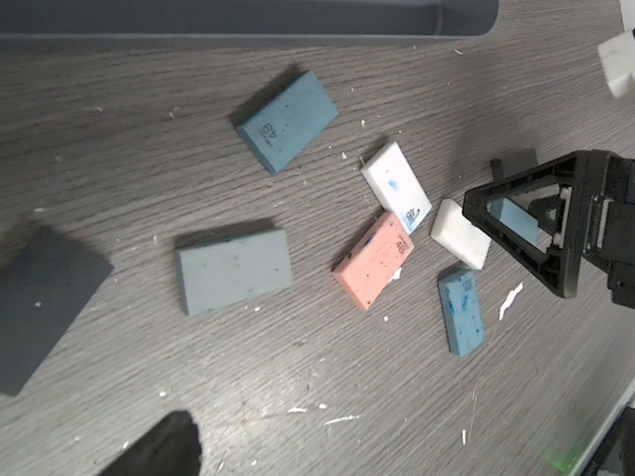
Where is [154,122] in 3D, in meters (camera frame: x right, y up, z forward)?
(-0.062, 0.045, 0.189)

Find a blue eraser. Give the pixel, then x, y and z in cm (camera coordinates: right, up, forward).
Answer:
(286, 128), at (-1.2, 4.8, 20.7)

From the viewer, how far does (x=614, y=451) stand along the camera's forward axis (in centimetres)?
37.6

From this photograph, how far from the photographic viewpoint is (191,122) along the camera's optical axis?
0.196 metres

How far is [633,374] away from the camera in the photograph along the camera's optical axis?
1.402ft

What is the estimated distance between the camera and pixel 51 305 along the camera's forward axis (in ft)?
0.552

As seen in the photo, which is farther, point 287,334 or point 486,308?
point 486,308

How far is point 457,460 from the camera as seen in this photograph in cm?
28.6

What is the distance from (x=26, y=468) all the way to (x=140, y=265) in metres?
0.068

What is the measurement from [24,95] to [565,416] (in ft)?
1.319

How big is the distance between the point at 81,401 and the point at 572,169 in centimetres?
22.1

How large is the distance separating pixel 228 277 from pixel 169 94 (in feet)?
0.243

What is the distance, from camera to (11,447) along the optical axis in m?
0.174

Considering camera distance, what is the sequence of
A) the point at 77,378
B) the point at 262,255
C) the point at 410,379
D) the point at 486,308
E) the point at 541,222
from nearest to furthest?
the point at 77,378 < the point at 262,255 < the point at 541,222 < the point at 410,379 < the point at 486,308

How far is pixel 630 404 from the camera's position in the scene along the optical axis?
1.363ft

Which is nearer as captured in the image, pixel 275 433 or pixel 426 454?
pixel 275 433

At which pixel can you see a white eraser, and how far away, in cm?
(395, 187), 24.4 cm

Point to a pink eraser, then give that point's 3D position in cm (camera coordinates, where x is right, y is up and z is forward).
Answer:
[375,259], at (3.3, -1.0, 23.7)

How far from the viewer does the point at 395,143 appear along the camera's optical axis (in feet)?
0.793

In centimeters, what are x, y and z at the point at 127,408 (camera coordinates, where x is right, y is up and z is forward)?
(-6.7, -5.8, 18.9)
